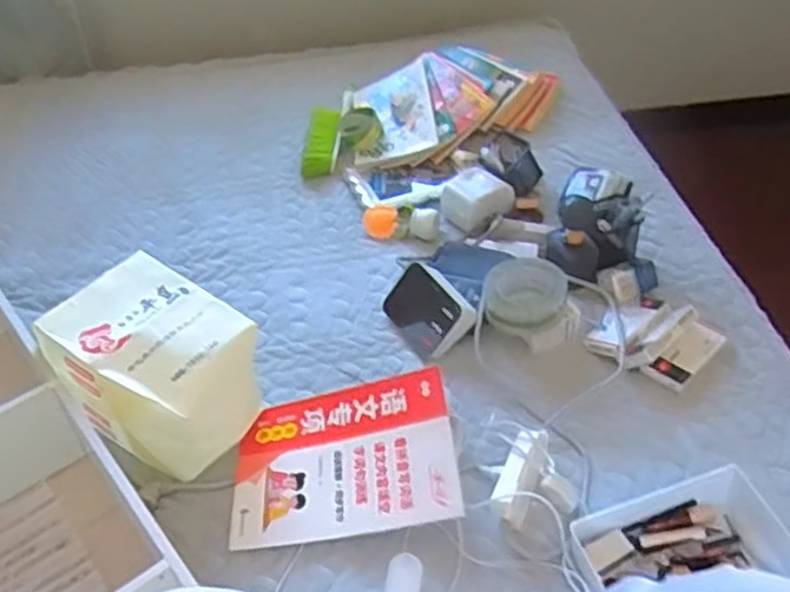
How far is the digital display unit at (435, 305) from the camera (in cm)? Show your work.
Edges: (398, 277), (459, 340)
Actual size ≈ 13.3 cm
Apparent size = √((459 - 398)² + (340 - 277)²) = 88 px
Focal length ≈ 750 px
Distance from the camera = focal length × actual size / apparent size = 750 × 13.3 / 88 = 113.4 cm
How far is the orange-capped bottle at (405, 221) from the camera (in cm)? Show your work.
Edges: (362, 222), (439, 224)
Actual size ≈ 13.8 cm
Apparent size = √((439 - 362)² + (224 - 222)²) = 77 px
Distance from the camera = focal length × actual size / apparent size = 750 × 13.8 / 77 = 134.4 cm
